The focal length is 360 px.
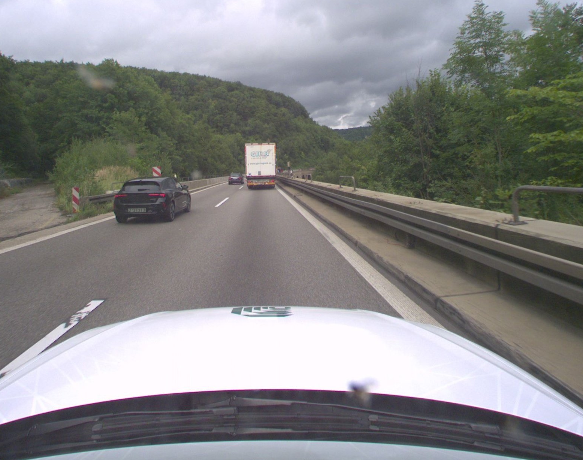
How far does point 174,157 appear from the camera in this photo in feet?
163

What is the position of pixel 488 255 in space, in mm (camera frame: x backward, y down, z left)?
(-4217, 229, -2076)

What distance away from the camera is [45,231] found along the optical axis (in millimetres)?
10567

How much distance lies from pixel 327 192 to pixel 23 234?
993 cm

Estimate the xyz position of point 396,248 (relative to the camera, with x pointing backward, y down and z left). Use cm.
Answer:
(-665, 27, -178)

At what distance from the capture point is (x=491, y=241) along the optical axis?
13.3 ft

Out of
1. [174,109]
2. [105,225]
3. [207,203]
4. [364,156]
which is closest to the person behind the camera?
[105,225]

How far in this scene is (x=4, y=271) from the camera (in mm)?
5960

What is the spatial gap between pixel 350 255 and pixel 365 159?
31.2 m

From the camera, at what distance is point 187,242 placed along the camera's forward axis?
322 inches

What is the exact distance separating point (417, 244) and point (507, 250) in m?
2.55

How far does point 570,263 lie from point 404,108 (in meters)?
17.0

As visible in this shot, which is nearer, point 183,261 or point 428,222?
point 428,222

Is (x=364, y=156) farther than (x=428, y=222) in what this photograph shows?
Yes

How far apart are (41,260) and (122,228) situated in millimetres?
3015

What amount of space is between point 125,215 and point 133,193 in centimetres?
62

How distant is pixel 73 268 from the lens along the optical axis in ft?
19.8

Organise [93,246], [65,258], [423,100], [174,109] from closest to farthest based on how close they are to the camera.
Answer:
1. [65,258]
2. [93,246]
3. [423,100]
4. [174,109]

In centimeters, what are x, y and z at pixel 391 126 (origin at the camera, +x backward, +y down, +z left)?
(-1818, -515, -496)

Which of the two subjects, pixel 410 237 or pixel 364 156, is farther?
pixel 364 156

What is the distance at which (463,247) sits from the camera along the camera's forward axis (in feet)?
15.3

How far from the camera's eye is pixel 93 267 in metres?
6.09

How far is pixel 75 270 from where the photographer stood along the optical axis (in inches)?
233
